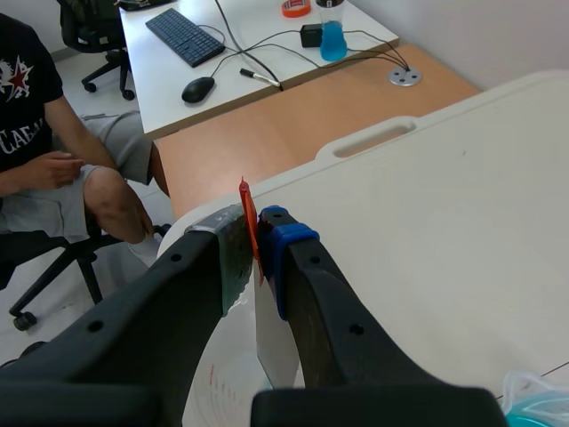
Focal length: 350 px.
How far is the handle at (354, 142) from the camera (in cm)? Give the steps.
Physical size: about 13.1 cm
Opposite edges: (317, 158), (416, 118)
Size in pixels = sqrt((416 - 317)^2 + (158 - 118)^2) = 107 px
Distance from the camera = focal length * physical size / size in pixels = 350 * 13.1 / 107 = 42.9 cm
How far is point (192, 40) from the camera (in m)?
1.011
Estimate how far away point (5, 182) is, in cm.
80.4
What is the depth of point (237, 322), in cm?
29.0
